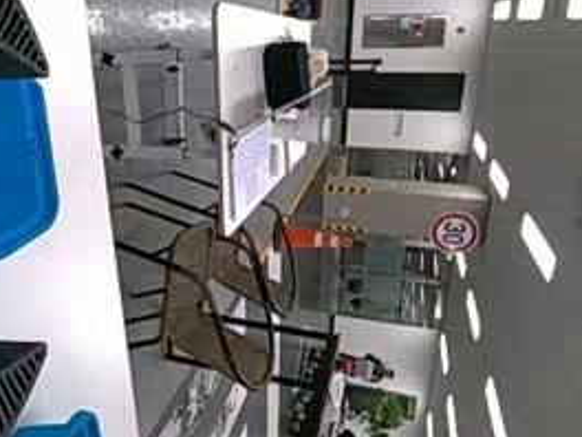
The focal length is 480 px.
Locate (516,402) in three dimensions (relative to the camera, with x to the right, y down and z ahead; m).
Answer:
(2.480, 2.055, 5.745)

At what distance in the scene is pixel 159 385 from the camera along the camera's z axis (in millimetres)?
2629

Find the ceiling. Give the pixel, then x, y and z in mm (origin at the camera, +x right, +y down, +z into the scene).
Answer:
(569,312), at (2417, 823, 4583)

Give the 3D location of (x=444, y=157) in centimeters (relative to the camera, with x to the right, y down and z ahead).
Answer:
(308.2, -125.3, 1031.3)

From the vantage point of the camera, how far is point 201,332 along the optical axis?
1832mm

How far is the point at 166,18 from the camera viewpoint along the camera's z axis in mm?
2314

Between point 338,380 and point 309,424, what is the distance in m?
0.379

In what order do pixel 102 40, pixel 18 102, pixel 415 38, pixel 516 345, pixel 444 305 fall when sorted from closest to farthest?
pixel 18 102
pixel 102 40
pixel 516 345
pixel 415 38
pixel 444 305

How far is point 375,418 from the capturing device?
32.870ft

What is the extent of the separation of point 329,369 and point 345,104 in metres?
8.905

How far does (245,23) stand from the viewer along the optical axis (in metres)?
1.291

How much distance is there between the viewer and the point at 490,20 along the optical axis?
9.196 meters

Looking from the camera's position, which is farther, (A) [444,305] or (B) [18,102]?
(A) [444,305]

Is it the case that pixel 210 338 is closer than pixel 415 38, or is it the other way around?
pixel 210 338

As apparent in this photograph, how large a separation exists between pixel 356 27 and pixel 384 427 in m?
8.055

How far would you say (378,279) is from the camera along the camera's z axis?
1096.8cm

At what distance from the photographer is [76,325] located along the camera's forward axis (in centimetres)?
55.6

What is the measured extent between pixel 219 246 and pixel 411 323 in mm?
9430
